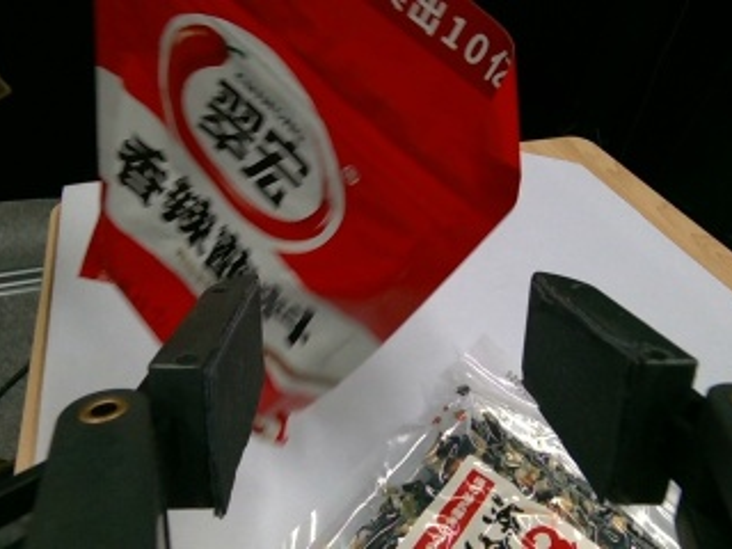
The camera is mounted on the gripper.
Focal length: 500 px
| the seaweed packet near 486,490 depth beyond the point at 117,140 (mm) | 71 |
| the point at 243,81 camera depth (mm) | 154 |
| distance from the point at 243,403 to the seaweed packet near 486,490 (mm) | 210 |
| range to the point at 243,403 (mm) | 83 |
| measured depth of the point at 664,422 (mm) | 72 |
